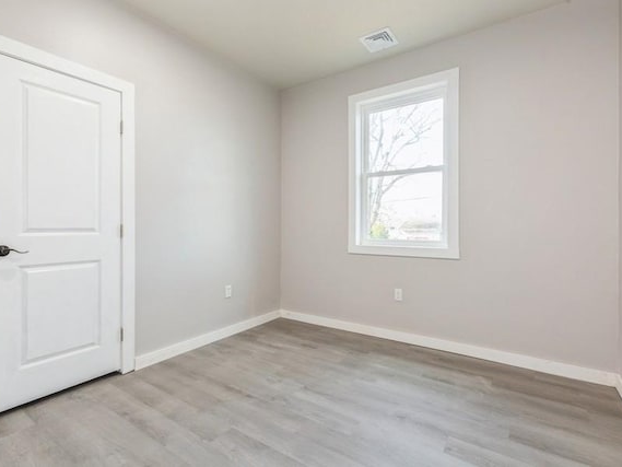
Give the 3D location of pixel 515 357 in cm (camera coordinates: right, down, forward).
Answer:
(162, 98, 272)

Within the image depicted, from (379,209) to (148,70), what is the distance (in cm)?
243

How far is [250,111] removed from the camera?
12.1 feet

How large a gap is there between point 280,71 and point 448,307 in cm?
290

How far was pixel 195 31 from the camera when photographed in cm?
283

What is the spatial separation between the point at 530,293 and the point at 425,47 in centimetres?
229

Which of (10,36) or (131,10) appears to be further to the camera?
(131,10)

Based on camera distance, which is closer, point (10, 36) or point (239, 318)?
point (10, 36)

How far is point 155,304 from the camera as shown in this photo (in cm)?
273

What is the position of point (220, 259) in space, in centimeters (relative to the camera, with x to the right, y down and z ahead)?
(-91, 26, 333)

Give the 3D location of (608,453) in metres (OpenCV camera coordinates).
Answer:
(1.43, 1.06, 1.67)

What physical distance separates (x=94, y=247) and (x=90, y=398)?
3.25ft

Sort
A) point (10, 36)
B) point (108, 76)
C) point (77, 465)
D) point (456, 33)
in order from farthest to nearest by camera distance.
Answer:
point (456, 33)
point (108, 76)
point (10, 36)
point (77, 465)

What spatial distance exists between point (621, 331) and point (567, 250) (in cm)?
60

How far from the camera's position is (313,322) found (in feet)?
12.6

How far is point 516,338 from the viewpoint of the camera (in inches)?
107

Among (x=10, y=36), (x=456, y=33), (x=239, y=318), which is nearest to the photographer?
(x=10, y=36)

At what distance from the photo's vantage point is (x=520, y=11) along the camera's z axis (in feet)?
8.59

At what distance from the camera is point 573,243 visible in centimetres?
251

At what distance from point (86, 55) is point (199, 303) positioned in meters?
2.12

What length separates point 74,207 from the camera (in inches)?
87.4

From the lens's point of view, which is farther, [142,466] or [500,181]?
[500,181]

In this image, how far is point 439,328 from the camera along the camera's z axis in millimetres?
3066
